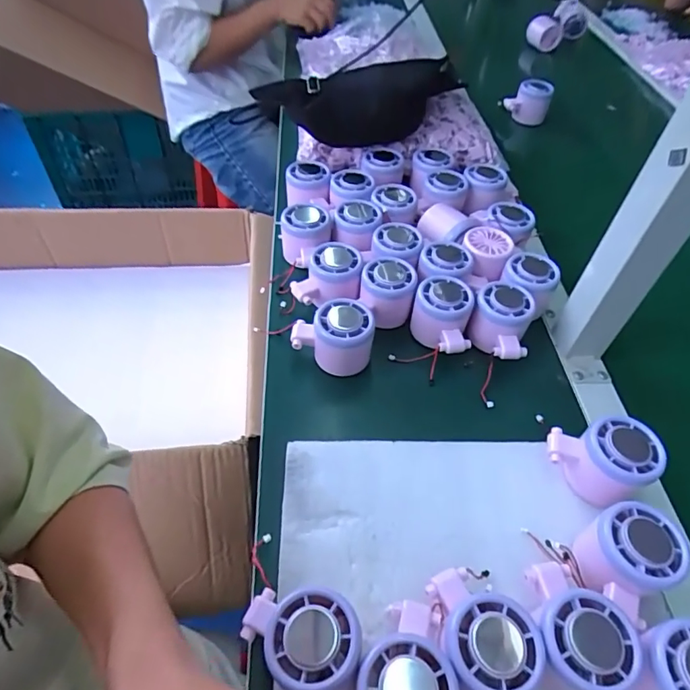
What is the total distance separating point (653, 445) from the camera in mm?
369

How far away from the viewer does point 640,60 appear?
44.36 inches

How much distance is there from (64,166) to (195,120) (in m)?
0.817

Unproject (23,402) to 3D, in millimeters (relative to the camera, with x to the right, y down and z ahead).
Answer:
(-200, 36, 305)

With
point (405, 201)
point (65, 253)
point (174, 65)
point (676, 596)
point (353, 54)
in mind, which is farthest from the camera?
point (174, 65)

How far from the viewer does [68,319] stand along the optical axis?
773 mm

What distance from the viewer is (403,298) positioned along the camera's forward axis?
48.4 cm

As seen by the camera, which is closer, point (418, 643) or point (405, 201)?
point (418, 643)

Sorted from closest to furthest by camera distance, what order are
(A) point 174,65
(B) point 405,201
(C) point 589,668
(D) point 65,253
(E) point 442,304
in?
(C) point 589,668 < (E) point 442,304 < (B) point 405,201 < (D) point 65,253 < (A) point 174,65

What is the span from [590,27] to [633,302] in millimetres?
945

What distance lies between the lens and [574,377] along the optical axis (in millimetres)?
486

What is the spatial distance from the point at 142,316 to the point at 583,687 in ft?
2.416

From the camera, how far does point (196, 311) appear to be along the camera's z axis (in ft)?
2.617

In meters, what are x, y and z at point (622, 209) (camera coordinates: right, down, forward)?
(0.223, -0.109, 0.393)

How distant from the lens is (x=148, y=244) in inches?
32.37

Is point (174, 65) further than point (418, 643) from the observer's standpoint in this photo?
Yes

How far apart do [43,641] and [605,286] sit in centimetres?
49.4

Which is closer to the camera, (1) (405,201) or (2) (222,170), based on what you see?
(1) (405,201)

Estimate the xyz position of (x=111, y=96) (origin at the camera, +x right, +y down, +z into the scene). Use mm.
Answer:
(-676, -721, 1418)

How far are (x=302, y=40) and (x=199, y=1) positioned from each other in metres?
0.267

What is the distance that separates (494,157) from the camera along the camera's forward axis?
26.66 inches

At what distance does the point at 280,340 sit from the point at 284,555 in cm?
21.9

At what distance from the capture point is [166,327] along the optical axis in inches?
31.29
